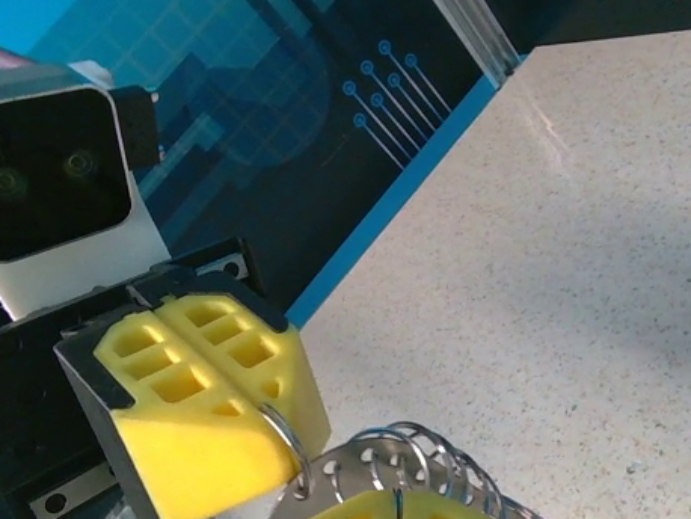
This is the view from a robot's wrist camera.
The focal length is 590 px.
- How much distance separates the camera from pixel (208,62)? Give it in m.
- 0.720m
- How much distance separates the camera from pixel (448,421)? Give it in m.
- 0.481m
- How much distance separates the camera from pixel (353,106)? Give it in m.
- 0.804m
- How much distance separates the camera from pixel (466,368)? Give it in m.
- 0.505m
